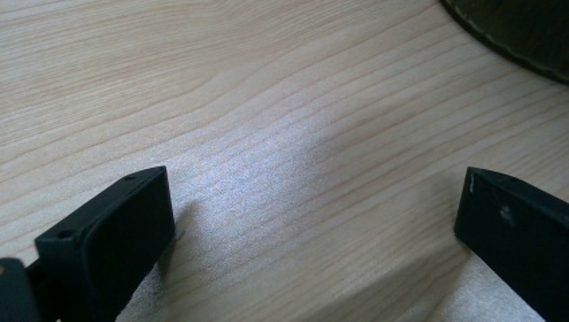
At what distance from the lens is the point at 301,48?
0.133 meters

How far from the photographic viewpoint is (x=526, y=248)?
64mm

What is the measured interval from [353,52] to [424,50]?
0.033 meters

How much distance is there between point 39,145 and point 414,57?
0.521 feet

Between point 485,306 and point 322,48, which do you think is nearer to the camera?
point 485,306

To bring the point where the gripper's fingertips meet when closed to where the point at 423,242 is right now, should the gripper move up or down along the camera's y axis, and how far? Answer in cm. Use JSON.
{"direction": "down", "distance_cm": 1.9}

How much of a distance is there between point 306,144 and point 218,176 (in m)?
0.035

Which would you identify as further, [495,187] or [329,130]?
[329,130]

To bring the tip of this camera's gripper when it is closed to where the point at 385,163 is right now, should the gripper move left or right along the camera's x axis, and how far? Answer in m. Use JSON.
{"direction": "right", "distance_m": 0.027}

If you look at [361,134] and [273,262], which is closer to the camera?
[273,262]

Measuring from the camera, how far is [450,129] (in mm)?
113

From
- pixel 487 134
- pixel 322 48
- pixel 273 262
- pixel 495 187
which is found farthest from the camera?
pixel 322 48

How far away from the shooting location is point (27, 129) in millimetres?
113

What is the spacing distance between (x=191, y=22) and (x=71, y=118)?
0.227 feet

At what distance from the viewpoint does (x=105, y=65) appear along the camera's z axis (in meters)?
0.129

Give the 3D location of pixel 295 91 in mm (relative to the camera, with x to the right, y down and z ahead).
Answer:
(5, -29, 122)

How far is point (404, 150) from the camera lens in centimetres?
10.9

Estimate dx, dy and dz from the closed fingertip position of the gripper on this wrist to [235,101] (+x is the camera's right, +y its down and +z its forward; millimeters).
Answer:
(-30, -32, 6)

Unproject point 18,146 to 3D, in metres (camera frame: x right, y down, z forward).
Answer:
(-0.101, -0.006, 0.110)

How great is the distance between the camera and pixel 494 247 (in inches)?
2.87

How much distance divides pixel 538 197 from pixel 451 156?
0.148 feet

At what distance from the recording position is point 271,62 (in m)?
0.129

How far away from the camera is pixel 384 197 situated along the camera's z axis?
0.331ft

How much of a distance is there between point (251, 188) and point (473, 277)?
0.076m

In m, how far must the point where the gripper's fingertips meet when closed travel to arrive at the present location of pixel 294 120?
0.025

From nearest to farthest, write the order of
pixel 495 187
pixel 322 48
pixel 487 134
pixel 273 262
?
1. pixel 495 187
2. pixel 273 262
3. pixel 487 134
4. pixel 322 48

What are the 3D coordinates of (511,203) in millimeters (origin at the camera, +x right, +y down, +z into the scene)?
(53, 10, 67)
